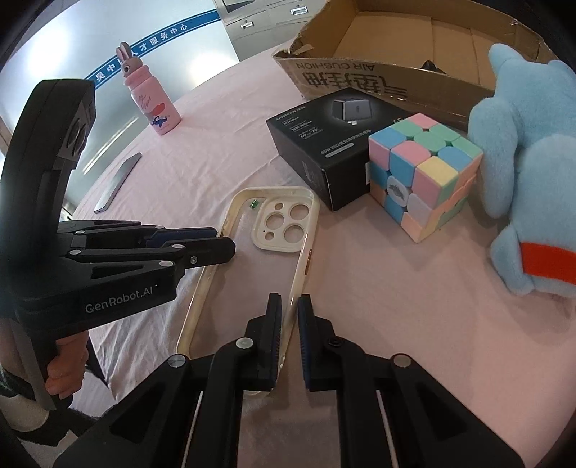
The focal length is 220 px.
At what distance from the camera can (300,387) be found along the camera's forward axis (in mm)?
107

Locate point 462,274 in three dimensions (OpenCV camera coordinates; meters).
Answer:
(0.112, 0.022, 0.109)

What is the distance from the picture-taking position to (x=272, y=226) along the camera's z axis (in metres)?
0.172

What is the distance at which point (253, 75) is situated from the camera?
439 millimetres

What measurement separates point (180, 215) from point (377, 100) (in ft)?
0.739

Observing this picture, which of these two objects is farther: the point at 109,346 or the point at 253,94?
the point at 253,94

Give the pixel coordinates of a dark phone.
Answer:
(119, 181)

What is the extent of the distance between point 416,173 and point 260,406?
15.5 cm

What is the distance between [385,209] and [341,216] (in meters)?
0.033

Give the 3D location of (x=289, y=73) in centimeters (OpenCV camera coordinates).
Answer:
(0.3, -20.7, 22.2)

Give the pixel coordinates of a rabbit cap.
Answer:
(129, 63)

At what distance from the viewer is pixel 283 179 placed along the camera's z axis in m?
0.196

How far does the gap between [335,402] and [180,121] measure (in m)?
0.543

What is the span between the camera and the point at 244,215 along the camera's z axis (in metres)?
0.189

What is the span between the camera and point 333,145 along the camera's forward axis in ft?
0.444

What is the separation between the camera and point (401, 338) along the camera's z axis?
0.346 ft

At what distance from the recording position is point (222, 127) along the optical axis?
0.306m

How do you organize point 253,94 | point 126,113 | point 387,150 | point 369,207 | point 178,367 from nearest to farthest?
point 178,367, point 387,150, point 369,207, point 253,94, point 126,113

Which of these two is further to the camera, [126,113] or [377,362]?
[126,113]
